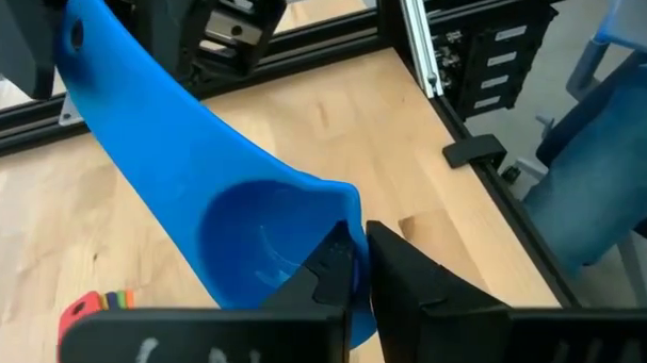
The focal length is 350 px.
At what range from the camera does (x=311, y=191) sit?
98 mm

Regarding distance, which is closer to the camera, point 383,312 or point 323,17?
point 383,312

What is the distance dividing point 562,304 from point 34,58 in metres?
0.337

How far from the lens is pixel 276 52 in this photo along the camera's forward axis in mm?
480

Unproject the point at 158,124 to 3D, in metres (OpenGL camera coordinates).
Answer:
(-0.050, 0.017, -0.104)

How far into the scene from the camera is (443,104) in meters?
0.398

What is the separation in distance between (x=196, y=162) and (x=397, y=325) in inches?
2.77

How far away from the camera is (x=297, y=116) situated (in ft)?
1.372

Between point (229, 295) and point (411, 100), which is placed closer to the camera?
point (229, 295)

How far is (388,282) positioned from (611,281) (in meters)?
1.306

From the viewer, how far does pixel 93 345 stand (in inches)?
1.42

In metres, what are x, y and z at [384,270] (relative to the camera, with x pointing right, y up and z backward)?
(0.014, -0.021, -0.081)

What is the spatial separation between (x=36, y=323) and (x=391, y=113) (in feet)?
1.339

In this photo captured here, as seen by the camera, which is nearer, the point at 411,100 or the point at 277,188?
the point at 277,188

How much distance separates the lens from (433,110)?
0.396m

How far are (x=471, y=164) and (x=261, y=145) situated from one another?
0.751ft

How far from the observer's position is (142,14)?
5.80 inches

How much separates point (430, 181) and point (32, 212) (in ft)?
1.440

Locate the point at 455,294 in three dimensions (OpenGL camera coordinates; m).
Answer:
(0.024, -0.020, -0.062)

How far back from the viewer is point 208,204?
0.346ft

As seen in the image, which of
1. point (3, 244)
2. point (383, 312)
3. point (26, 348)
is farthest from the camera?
point (3, 244)

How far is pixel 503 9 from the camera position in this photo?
1.511 ft

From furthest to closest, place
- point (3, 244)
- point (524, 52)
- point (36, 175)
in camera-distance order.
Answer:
point (524, 52), point (36, 175), point (3, 244)
